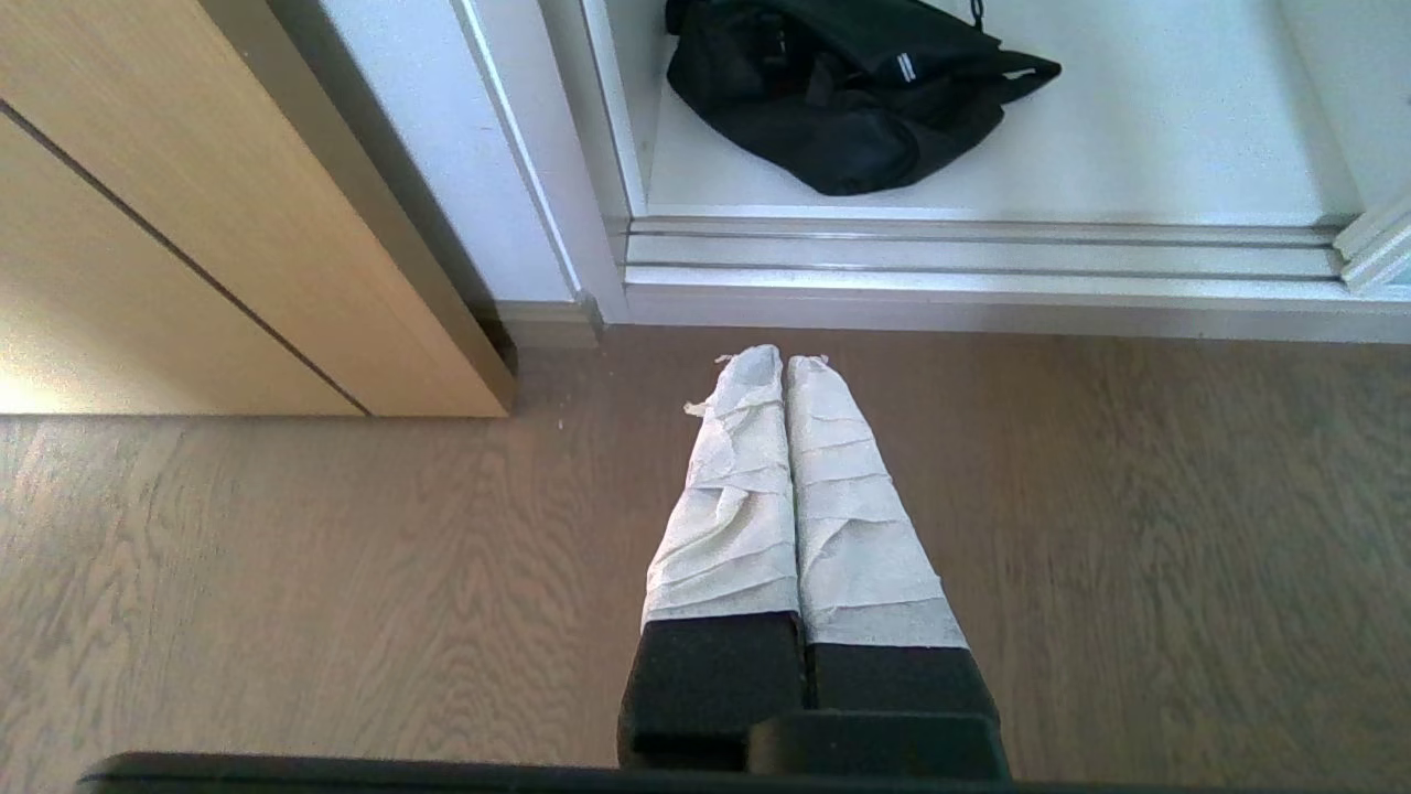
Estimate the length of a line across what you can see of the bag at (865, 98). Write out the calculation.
Real size ≈ 39.4 cm
Edges: (680, 98), (1022, 98)
Size in pixels = 1022 − 680 = 342 px
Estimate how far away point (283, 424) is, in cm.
81.6
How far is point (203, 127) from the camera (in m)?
0.392
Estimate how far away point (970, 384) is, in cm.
78.0
